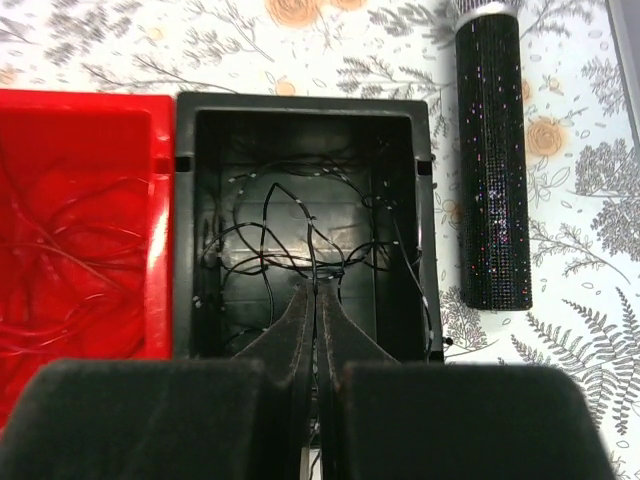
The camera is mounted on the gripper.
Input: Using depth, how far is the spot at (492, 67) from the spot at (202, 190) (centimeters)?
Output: 19.2 cm.
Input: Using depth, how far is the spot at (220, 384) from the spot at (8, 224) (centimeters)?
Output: 26.4 cm.
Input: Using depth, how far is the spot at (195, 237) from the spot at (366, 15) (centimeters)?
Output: 21.2 cm.
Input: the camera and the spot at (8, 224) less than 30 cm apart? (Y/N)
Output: Y.
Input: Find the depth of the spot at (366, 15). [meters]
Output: 0.279 m.
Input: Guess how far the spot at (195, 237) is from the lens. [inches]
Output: 6.8 in.
